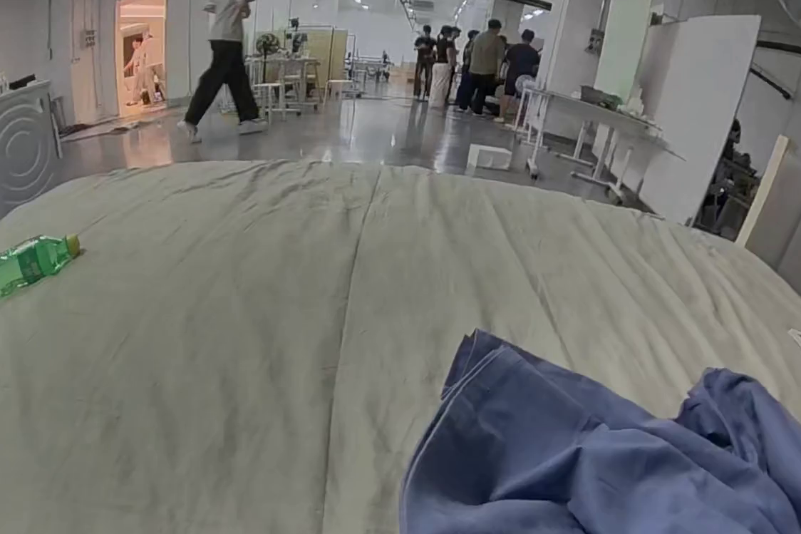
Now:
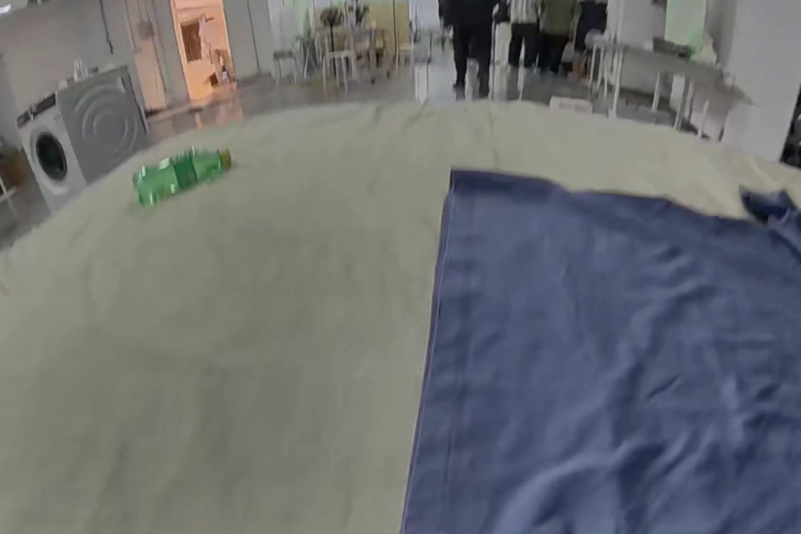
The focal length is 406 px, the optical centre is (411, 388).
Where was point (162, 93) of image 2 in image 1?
[93, 107]
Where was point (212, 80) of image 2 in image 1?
[144, 98]
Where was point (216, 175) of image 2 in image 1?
[60, 266]
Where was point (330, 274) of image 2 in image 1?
[100, 463]
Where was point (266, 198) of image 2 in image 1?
[84, 317]
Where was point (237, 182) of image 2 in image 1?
[71, 283]
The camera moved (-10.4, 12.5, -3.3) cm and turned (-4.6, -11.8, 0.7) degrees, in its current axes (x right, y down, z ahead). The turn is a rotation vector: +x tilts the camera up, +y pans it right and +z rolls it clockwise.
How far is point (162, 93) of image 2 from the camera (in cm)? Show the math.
Same point in image 1: (93, 107)
Lens distortion: too large to triangulate
Estimated depth ~ 482.1 cm
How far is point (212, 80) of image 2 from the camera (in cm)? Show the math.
Same point in image 1: (144, 98)
Lens distortion: too large to triangulate
Estimated depth ~ 517.3 cm
